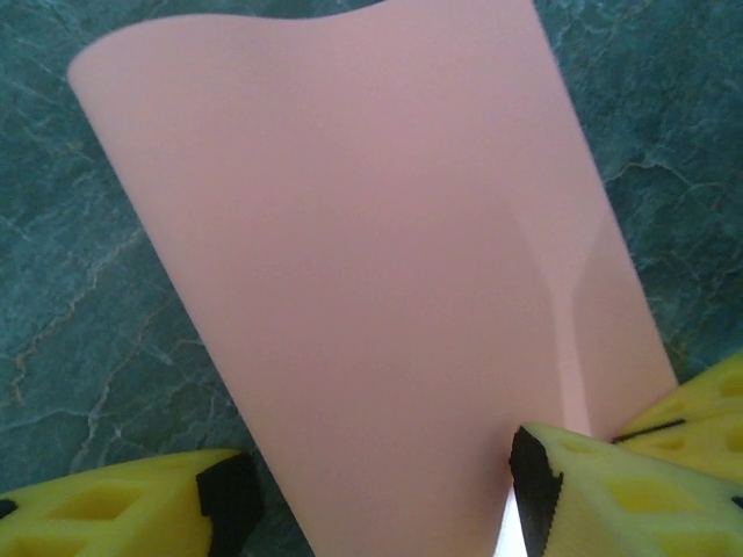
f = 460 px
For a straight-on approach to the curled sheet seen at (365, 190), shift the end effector zero inches left and two inches up.
